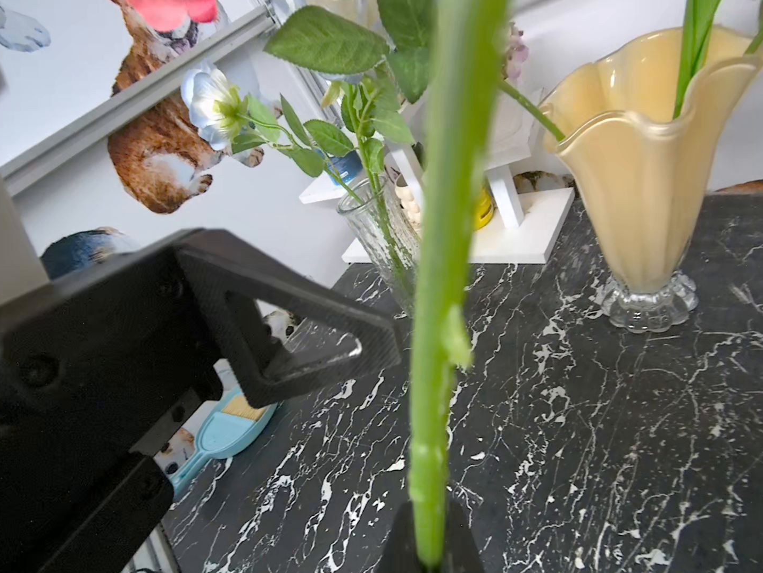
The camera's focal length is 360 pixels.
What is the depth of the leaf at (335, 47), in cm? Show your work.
Real size: about 4.9 cm
Endpoints: (282, 26), (376, 63)
Apparent size = sqrt((376 - 282)^2 + (63 - 26)^2) = 101 px
Distance from the camera = focal length * real size / apparent size = 360 * 4.9 / 101 = 17.5 cm
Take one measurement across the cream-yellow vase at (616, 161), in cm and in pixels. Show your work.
Real size: about 13.6 cm
Endpoints: (545, 140), (705, 188)
Apparent size = sqrt((705 - 545)^2 + (188 - 140)^2) = 167 px
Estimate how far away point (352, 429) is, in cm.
48.3
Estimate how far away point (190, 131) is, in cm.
61.8
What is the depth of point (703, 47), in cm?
25.0
